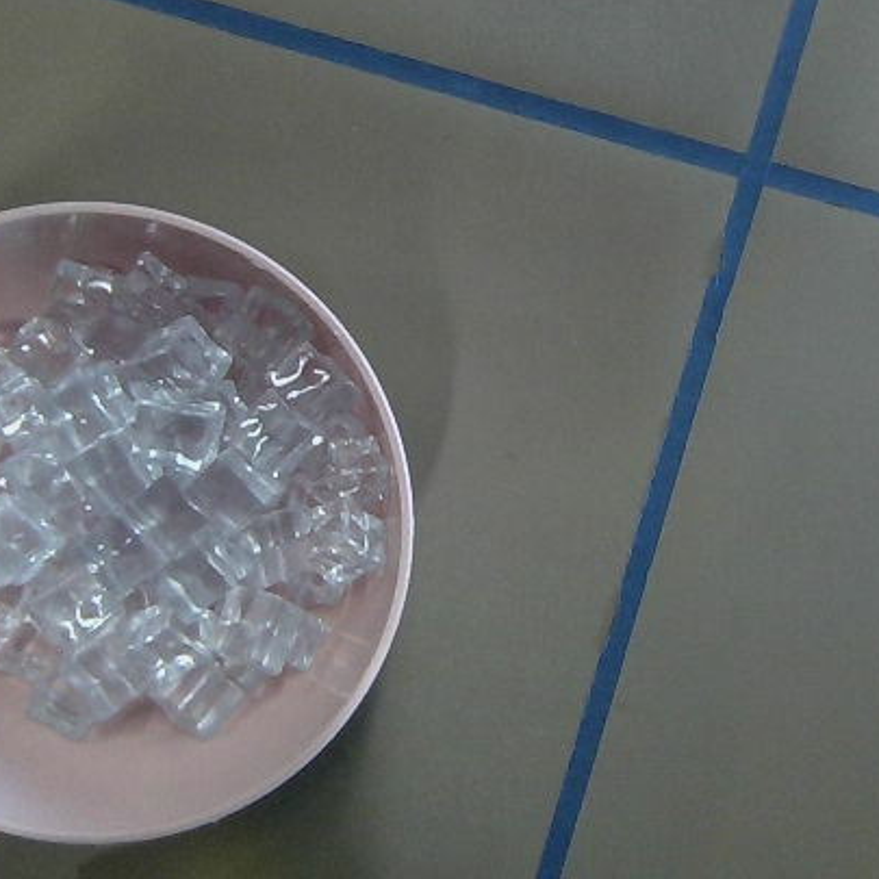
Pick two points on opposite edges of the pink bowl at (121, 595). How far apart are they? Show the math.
Physical span ≈ 20.1 cm
Opposite edges: (121, 205), (121, 838)
Span in the image = 838 - 205 = 633 px
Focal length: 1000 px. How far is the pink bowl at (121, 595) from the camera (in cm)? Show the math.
Distance = focal length * physical span / span in the image = 1000 * 20.1 / 633 = 31.8 cm
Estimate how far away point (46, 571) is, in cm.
34.8
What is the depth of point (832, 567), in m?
0.411
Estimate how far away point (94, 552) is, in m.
0.345
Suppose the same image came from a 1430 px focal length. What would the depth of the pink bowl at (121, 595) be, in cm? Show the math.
Distance = focal length * physical span / span in the image = 1430 * 20.1 / 633 = 45.4 cm
